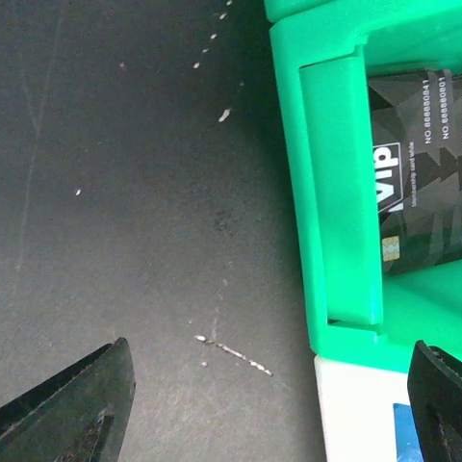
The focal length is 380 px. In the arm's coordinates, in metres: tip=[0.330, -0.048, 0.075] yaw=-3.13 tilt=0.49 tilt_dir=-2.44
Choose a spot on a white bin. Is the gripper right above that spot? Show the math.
White bin: pixel (355, 415)
Where the gripper would land: (210, 290)
Gap right in the picture ≈ 0.047 m
Gap up in the picture ≈ -0.044 m
Picture right, in the arm's axes = (cos(yaw), sin(yaw)) = (cos(-3.13), sin(-3.13)) = (-1.000, -0.012)
Picture up, in the arm's axes = (-sin(yaw), cos(yaw)) = (0.012, -1.000)
Move = gap right * picture right + gap up * picture up = 0.047 * (-1.000, -0.012) + (-0.044) * (0.012, -1.000) = (-0.048, 0.043) m
New position = tip + move = (0.330, -0.048) + (-0.048, 0.043) = (0.282, -0.005) m
Length of the move = sqrt((-0.048)^2 + 0.043^2) = 0.064 m
Lined up (within 0.02 m)? 0.064 >= 0.02, so no
